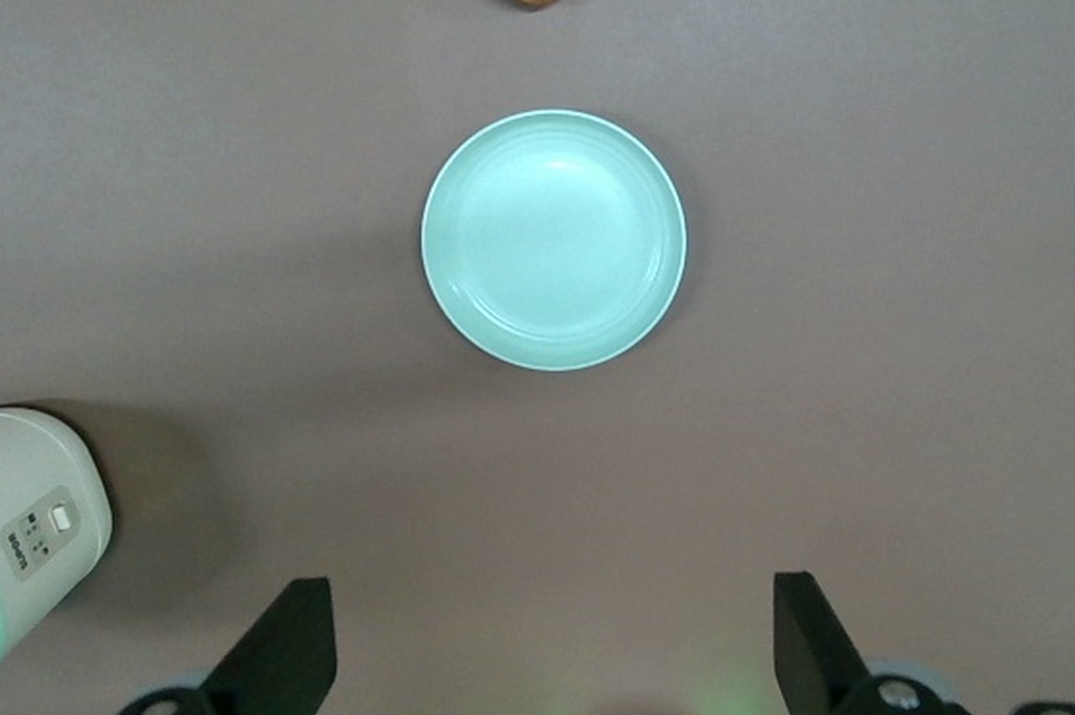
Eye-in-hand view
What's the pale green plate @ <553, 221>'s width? The pale green plate @ <553, 221>: about 8 inches.
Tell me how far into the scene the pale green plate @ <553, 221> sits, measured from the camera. I'd say 22 inches.
